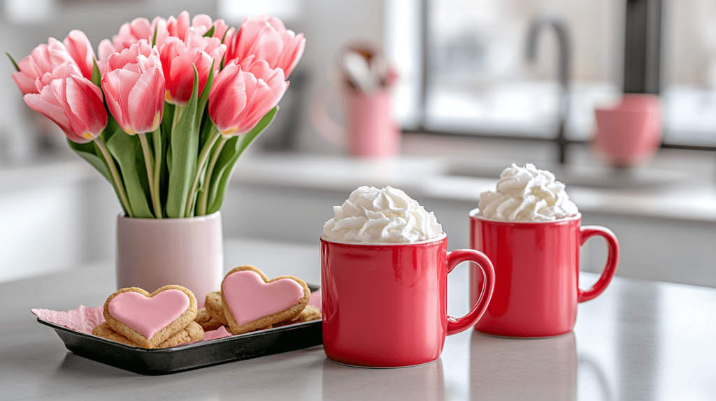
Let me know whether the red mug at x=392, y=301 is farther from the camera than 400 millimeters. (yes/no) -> Yes
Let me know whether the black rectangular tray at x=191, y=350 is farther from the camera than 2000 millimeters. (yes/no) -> No
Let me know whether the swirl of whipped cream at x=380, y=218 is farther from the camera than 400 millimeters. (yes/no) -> Yes
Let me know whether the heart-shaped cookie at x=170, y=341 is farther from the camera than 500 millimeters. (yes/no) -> Yes
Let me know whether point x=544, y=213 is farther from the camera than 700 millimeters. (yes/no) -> Yes
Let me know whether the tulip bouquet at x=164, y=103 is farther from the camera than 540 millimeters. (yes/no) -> Yes
